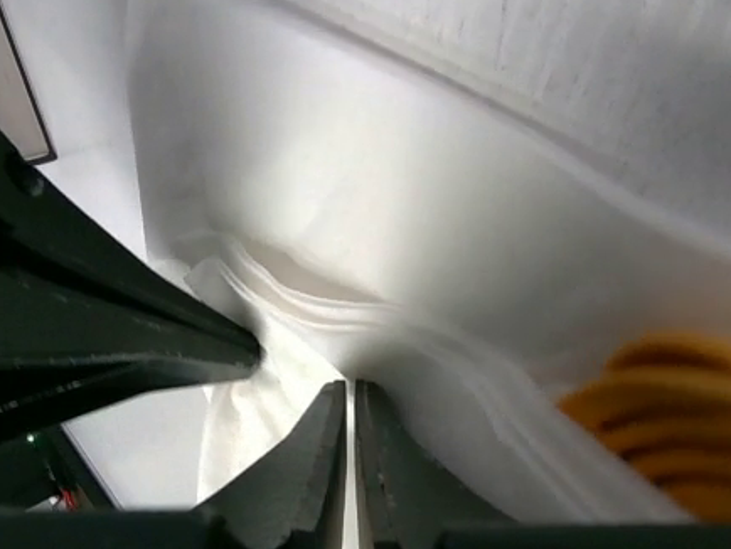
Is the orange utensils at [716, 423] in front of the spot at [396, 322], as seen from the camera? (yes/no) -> Yes
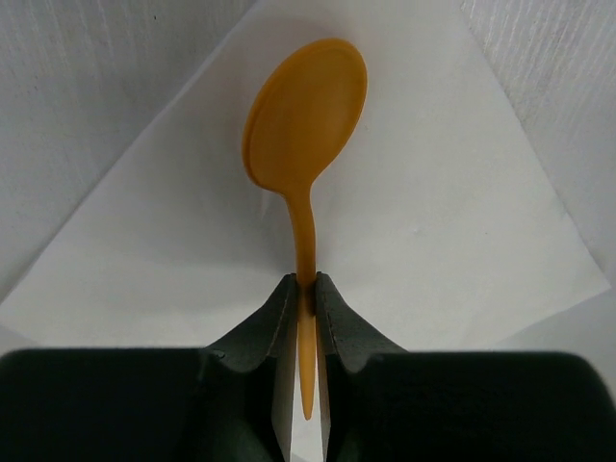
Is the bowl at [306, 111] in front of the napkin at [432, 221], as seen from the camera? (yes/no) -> Yes
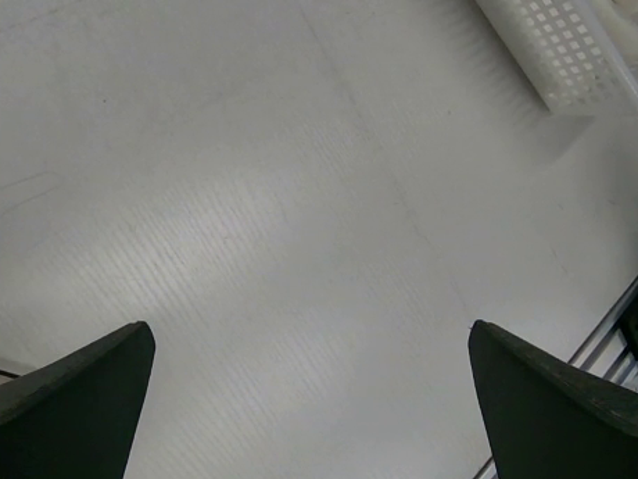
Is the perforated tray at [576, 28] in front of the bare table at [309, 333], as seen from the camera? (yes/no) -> No
